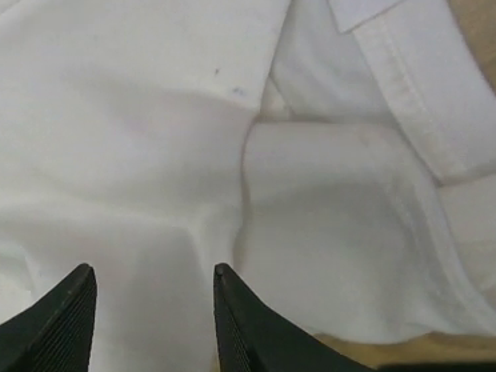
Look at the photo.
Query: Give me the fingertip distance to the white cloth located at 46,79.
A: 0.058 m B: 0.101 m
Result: B
